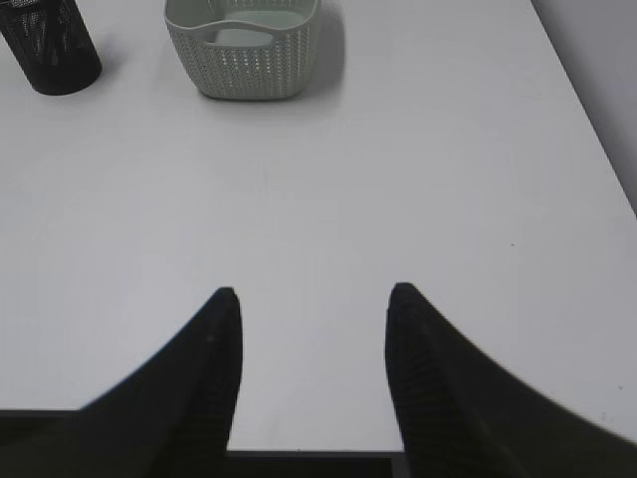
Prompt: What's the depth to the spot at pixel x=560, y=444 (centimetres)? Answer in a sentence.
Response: Along the camera's viewing axis, the spot at pixel x=560, y=444 is 6.1 cm out.

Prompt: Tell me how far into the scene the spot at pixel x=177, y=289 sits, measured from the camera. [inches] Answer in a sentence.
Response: The z-distance from the camera to the spot at pixel x=177, y=289 is 14.6 in.

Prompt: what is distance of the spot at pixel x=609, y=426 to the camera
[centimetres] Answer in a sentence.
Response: Measured from the camera, the spot at pixel x=609, y=426 is 30.2 cm away.

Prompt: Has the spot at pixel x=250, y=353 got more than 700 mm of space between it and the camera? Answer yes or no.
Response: no

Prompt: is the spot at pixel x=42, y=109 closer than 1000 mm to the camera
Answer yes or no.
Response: yes

